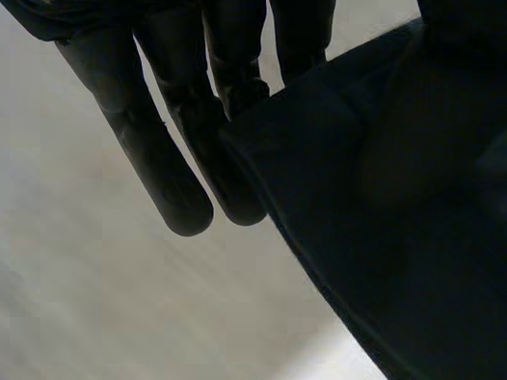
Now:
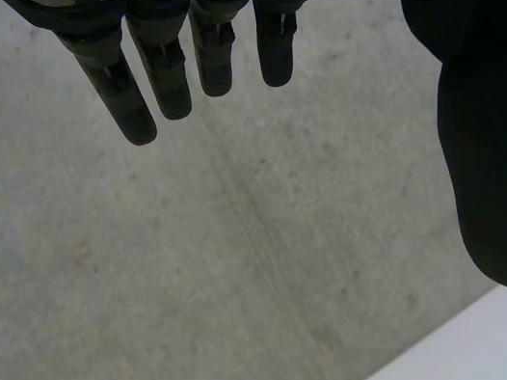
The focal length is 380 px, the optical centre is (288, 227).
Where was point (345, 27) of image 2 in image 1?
out of view
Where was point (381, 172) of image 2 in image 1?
out of view
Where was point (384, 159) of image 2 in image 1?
out of view
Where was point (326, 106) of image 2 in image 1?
out of view
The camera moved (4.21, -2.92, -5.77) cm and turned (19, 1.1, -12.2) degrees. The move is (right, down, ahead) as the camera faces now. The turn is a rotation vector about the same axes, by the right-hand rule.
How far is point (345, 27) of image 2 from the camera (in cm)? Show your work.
Match in image 1: out of view, so can't triangulate
Depth ≈ 77.7 cm
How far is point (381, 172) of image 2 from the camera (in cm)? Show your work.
Match in image 1: out of view, so can't triangulate
Depth ≈ 73.9 cm
